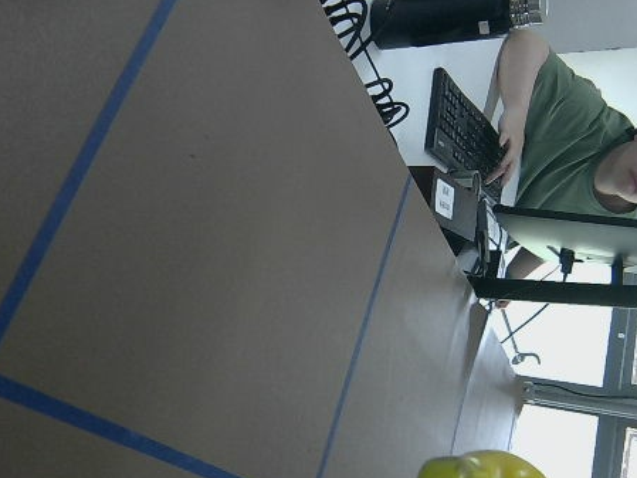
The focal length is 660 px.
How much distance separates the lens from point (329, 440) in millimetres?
656

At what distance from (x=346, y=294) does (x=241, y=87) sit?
0.254m

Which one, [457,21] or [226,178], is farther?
[457,21]

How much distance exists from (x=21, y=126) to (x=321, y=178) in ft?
1.021

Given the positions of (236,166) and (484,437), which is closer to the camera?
(236,166)

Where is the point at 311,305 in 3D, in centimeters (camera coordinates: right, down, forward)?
(-0.7, 6.2, 60.8)

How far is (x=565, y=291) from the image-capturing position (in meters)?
1.159

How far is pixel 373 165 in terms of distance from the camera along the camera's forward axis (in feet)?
2.317

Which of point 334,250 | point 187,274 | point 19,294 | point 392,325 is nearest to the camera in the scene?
point 19,294

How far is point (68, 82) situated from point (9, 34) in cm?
4.0

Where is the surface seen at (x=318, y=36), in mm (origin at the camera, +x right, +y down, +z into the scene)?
(0, -182, 594)

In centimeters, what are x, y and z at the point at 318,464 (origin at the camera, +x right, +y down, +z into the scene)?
(0.0, 22.0, 63.9)

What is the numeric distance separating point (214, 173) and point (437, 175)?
22.10 inches

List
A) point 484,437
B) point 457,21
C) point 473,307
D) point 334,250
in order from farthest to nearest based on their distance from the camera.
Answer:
point 484,437 > point 473,307 > point 457,21 > point 334,250

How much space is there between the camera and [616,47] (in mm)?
2158

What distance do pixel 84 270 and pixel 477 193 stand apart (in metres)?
0.905

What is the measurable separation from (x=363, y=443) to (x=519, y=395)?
0.737 m

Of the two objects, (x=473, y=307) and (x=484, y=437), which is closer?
(x=473, y=307)

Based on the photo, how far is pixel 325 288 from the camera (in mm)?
630

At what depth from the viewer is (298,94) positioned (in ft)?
1.874

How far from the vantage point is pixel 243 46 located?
501 mm

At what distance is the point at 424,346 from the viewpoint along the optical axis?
2.846 feet

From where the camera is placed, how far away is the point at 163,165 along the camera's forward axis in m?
0.435
